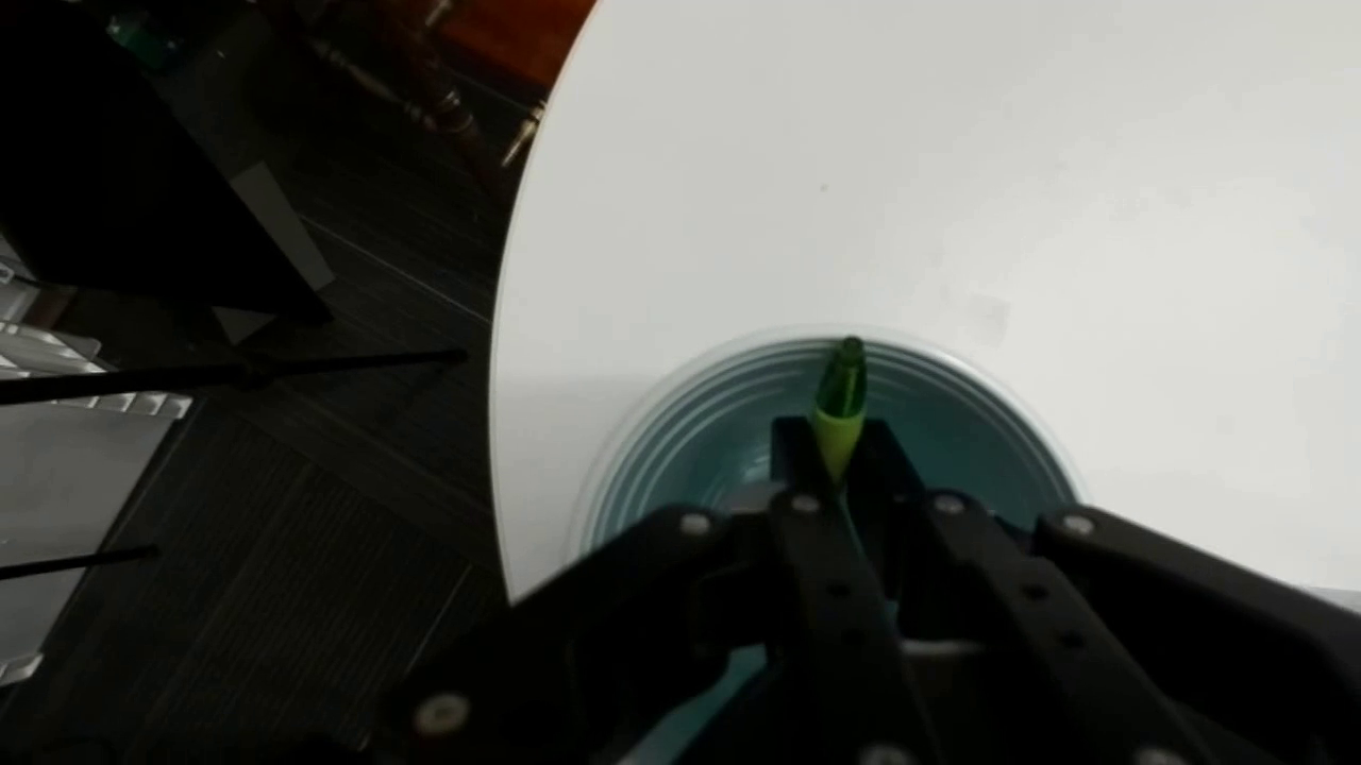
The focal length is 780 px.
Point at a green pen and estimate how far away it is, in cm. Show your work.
Pixel: (838, 405)
Edges: (814, 405), (864, 415)
Size in pixels = sqrt((864 - 814)^2 + (415 - 405)^2) = 51 px
Actual size ≈ 1.0 cm
Distance = focal length * actual size / size in pixels = 780 * 1.0 / 51 = 15.3 cm
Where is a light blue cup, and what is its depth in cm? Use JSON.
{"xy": [942, 407], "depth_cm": 17.6}
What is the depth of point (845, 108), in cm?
27.5
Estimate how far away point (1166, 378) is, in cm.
25.0
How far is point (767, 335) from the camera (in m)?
0.188
